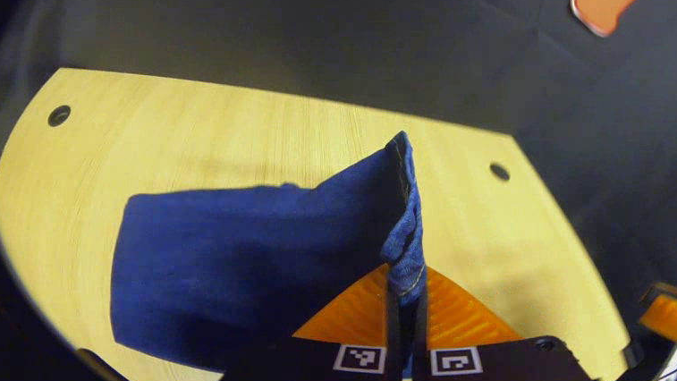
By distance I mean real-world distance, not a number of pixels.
Operator: Let me check the distance from pixel 401,1 to pixel 349,62. Use a full sentence.
Robot: The Euclidean distance from pixel 401,1 to pixel 349,62 measures 6.1 inches.
Operator: Let me check the distance from pixel 336,46 to pixel 393,12. Use a full sentence.
Robot: The Euclidean distance from pixel 336,46 to pixel 393,12 measures 4.5 inches.
Operator: Let me check the distance from pixel 370,67 to pixel 452,293. Use a full sentence.
Robot: The Euclidean distance from pixel 370,67 to pixel 452,293 measures 18.0 inches.
Operator: How far does pixel 393,12 lie from the point of view of this shot? Use a full sentence.
Robot: The image puts pixel 393,12 at a depth of 13.5 inches.
Operator: depth of pixel 336,46
Use a full sentence.
Robot: Pixel 336,46 is at a depth of 16.4 inches.
Operator: Is pixel 452,293 at less than 11 inches from the camera? (Y/N)
Robot: Y
Operator: Could you estimate how far pixel 349,62 is from the camera? Use a full sentence.
Robot: The camera is separated from pixel 349,62 by 17.7 inches.
Operator: What is the depth value of pixel 401,1? Use a full sentence.
Robot: Along the camera's viewing axis, pixel 401,1 is 12.7 inches out.
